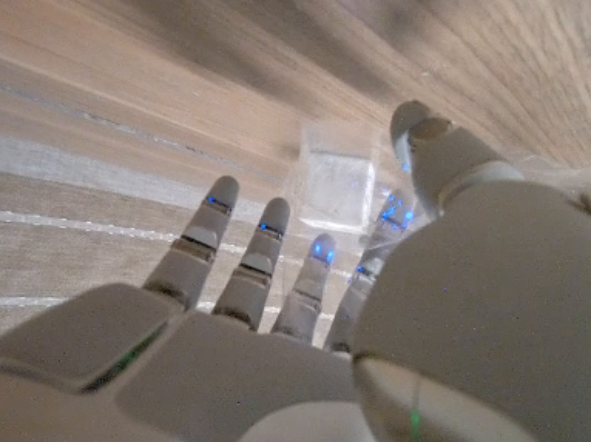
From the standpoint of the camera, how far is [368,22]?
0.412 ft

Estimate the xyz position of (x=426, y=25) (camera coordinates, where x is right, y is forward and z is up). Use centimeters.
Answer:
(4.5, 12.0, 6.1)

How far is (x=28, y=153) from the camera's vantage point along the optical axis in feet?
1.567

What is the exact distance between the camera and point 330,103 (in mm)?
193

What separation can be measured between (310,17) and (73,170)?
19.59 inches

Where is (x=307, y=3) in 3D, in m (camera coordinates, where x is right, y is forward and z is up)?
(0.005, 0.124, 0.069)

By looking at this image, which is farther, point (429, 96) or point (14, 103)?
point (14, 103)

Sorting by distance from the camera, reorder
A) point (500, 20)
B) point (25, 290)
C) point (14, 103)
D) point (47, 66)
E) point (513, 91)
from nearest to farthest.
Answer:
1. point (500, 20)
2. point (513, 91)
3. point (47, 66)
4. point (14, 103)
5. point (25, 290)

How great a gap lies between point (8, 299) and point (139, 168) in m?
0.238

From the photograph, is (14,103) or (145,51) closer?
(145,51)

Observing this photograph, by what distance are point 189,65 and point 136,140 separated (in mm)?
222

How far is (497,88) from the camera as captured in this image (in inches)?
5.82

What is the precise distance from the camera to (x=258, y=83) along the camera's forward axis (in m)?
0.192

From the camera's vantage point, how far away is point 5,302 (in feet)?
1.506

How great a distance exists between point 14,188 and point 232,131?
14.49 inches

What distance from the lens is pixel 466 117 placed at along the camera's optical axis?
17.6cm

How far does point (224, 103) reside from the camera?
0.228m

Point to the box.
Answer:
(338, 185)
